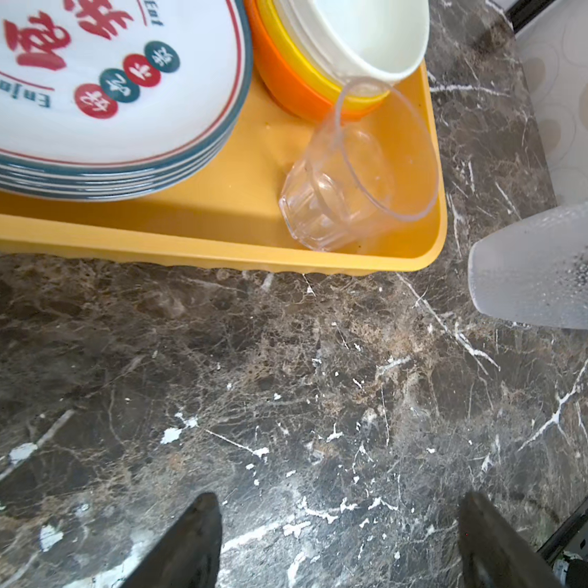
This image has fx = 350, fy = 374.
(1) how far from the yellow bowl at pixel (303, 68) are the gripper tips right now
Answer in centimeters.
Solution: 22.9
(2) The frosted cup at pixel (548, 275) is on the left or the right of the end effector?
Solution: right
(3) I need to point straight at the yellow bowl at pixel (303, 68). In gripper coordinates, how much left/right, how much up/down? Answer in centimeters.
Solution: left 1.9; up 11.7
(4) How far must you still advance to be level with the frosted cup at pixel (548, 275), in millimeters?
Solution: 121
